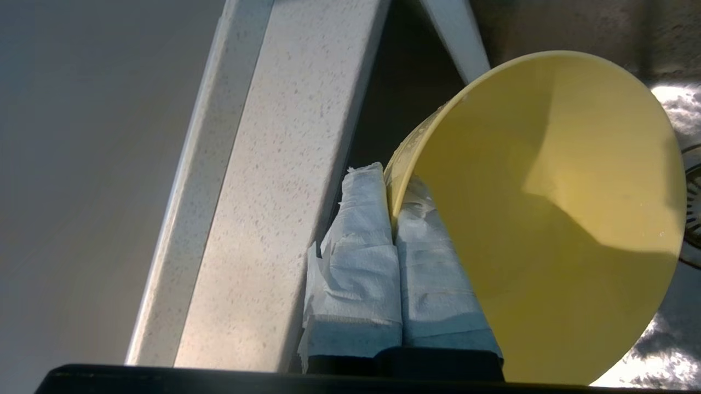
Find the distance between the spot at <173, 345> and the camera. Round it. Its depth is about 14 in.
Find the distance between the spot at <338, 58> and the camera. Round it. Its depth is about 12 in.
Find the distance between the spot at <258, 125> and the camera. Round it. Its depth is about 14 in.
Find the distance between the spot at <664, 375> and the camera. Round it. Its depth is about 12 in.
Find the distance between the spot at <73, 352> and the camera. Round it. Its depth is about 13 in.
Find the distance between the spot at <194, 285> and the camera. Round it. Its depth is about 15 in.
